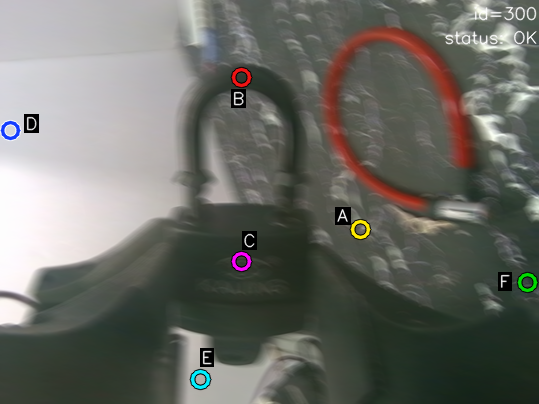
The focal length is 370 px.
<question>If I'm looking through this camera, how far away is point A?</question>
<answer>Point A sits about 0.50m away.</answer>
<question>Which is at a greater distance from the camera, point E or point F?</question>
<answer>I think point E.</answer>
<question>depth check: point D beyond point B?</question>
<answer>Yes</answer>
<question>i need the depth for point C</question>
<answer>Around 0.13m.</answer>
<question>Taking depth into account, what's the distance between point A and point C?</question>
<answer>That's roughly 0.39m.</answer>
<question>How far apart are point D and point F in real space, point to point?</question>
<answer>About 0.89m, straight-line.</answer>
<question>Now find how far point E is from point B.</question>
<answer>I get 0.78m.</answer>
